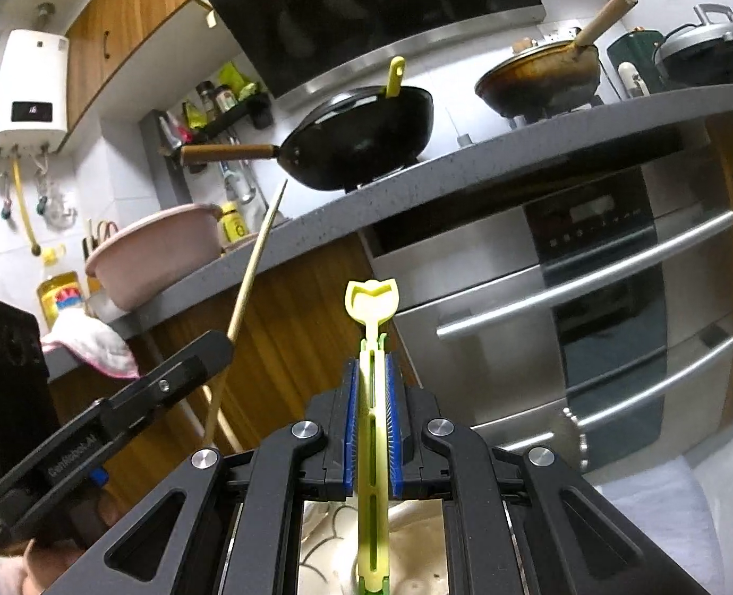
Give me the depth of the spot at (440,259). In inches, please. No need to be exact. Tell me briefly.
Answer: Roughly 15 inches.
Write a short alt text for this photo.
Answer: A black gripper holds a yellow-green plastic item in a kitchen with pans on the counter.
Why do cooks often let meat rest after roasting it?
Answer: To keep it juicy
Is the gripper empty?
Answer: No, it is holding a yellow-green plastic item.
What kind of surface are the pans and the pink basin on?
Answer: They are along a grey speckled kitchen counter.
